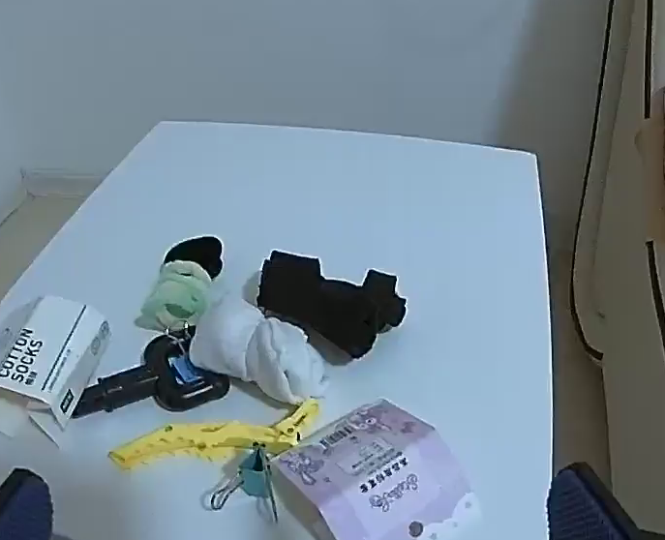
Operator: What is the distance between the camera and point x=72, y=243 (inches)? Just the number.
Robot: 15.9
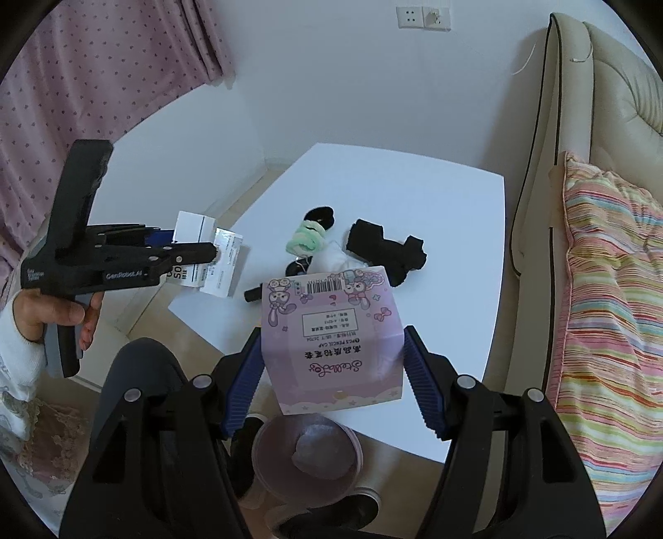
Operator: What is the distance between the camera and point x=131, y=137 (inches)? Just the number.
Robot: 26.2
